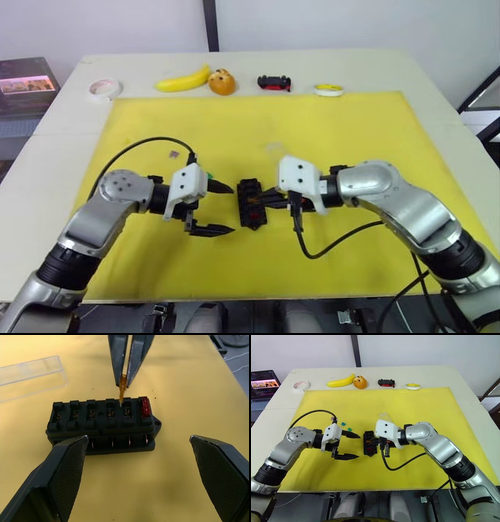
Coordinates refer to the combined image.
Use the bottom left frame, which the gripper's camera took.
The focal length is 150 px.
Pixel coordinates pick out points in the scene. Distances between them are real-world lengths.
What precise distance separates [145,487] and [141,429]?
45 millimetres

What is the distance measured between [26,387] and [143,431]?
16.3 cm

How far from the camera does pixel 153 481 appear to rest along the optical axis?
0.122 m

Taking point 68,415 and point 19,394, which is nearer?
point 68,415

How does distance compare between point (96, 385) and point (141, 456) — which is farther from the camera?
point (96, 385)

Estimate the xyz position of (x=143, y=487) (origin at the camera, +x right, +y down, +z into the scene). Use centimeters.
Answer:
(1.5, 4.7, 12.1)

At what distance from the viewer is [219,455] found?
0.234 feet

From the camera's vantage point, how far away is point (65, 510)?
68 mm

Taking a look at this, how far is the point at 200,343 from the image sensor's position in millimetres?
253

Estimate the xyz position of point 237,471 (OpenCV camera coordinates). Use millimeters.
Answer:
(46, 18, 61)

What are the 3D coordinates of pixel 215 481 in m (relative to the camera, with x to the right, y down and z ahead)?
(0.045, 0.027, 0.075)

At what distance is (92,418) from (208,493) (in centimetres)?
9.6

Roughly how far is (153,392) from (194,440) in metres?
0.099

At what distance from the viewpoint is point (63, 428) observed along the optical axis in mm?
125

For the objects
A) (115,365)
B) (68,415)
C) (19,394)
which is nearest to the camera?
(115,365)

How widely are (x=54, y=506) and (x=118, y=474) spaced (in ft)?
0.232

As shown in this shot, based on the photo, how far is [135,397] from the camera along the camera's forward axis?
17.7cm

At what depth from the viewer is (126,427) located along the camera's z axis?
12.2 cm

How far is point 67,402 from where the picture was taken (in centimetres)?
14.1

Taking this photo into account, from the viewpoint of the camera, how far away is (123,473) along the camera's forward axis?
0.128 metres

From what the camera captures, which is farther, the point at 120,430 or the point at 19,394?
the point at 19,394

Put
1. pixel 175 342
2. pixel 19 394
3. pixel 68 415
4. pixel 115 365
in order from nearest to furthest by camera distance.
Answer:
pixel 115 365 < pixel 68 415 < pixel 19 394 < pixel 175 342

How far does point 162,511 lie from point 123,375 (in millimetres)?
100
